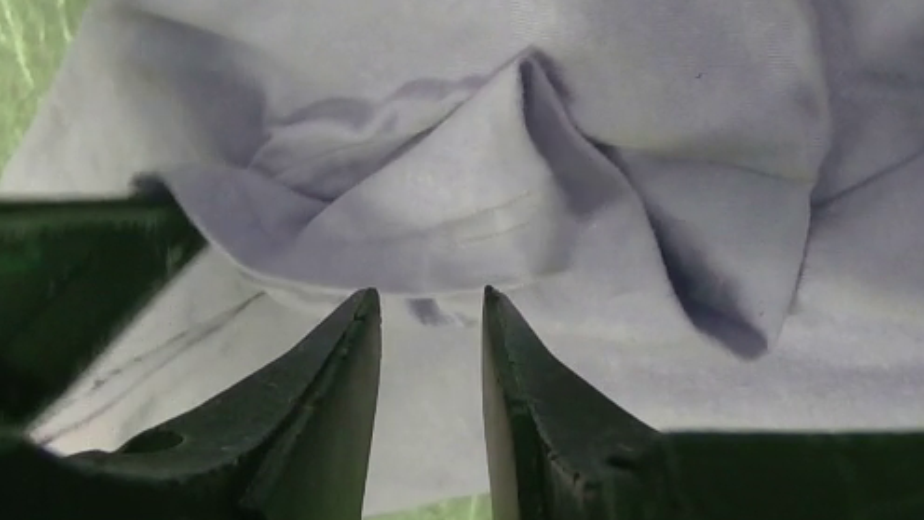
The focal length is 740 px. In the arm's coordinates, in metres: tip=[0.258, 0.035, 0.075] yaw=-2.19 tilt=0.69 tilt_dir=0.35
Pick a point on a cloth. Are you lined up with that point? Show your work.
Cloth: at (649, 53)
Spot straight below the gripper: (523, 229)
Gap right in the image ≈ 0.022 m
Gap up in the image ≈ 0.044 m
Image right, in the arm's axes = (cos(yaw), sin(yaw)) = (cos(-2.19), sin(-2.19)) = (-0.580, -0.814)
Image up, in the arm's axes = (-sin(yaw), cos(yaw)) = (0.814, -0.580)
Move = gap right · image right + gap up · image up = 0.022 · (-0.580, -0.814) + 0.044 · (0.814, -0.580) = (0.023, -0.043) m
Goal = tip + move = (0.258, 0.035) + (0.023, -0.043) = (0.281, -0.008) m
Length of the move = √(0.023² + (-0.043)²) = 0.049 m
Lined up (within 0.02 m)? 0.049 ≥ 0.02, so no
